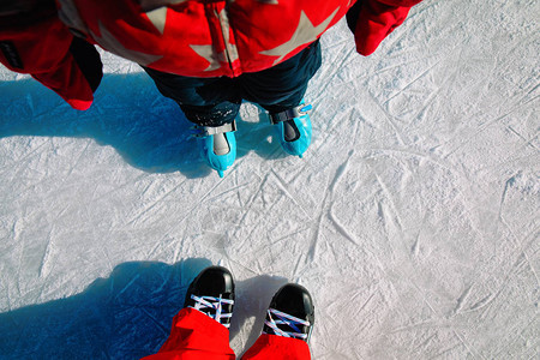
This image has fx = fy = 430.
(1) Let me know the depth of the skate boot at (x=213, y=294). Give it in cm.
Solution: Its depth is about 102.0 cm.
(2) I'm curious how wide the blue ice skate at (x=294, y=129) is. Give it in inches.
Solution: Somewhere near 3.3 in.
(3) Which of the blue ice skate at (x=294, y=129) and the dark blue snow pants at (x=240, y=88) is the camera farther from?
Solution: The blue ice skate is further away.
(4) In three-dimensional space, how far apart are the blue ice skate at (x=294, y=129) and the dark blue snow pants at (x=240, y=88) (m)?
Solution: I'd say 0.231 m.
